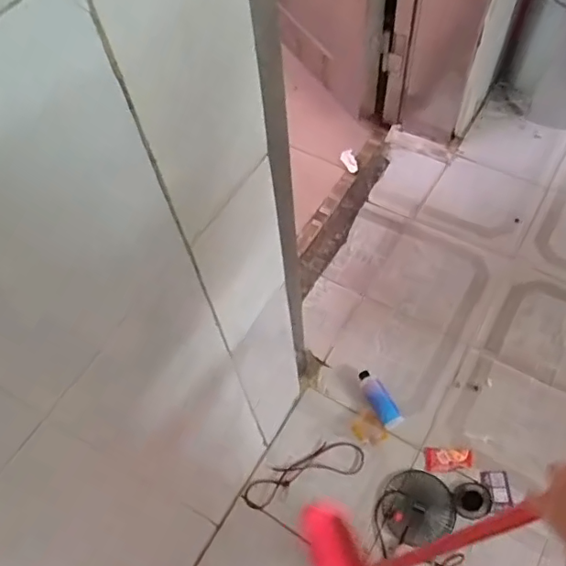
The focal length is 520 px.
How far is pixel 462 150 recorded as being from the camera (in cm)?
161.5

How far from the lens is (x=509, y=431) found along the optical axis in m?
1.21

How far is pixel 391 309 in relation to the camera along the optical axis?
1397mm

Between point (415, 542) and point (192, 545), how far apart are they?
0.47m

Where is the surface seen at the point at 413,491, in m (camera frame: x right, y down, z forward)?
(0.288, 0.460, 1.158)

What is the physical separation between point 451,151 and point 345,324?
0.69 metres

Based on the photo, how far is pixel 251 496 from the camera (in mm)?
1161

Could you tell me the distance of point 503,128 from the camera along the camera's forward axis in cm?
163.9

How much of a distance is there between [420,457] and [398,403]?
127 millimetres

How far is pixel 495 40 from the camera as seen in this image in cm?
144.9

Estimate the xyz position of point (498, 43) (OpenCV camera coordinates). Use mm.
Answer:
(601, -668, 1462)

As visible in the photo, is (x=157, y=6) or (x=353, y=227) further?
(x=353, y=227)

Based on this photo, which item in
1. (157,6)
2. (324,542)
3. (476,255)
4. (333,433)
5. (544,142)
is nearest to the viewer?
(157,6)

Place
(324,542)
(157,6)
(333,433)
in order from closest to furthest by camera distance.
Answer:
(157,6) < (324,542) < (333,433)

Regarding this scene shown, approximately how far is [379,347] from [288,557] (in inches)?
20.59

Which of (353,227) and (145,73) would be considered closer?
(145,73)

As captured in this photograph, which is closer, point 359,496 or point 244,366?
point 359,496

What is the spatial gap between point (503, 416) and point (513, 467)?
116mm

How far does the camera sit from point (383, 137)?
1.70 metres

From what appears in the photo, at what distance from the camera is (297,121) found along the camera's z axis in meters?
1.68

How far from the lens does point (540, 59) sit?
60.17 inches

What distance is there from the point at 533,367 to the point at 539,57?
2.968 feet

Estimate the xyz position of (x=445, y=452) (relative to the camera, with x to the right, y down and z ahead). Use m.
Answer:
(0.369, 0.385, 1.189)
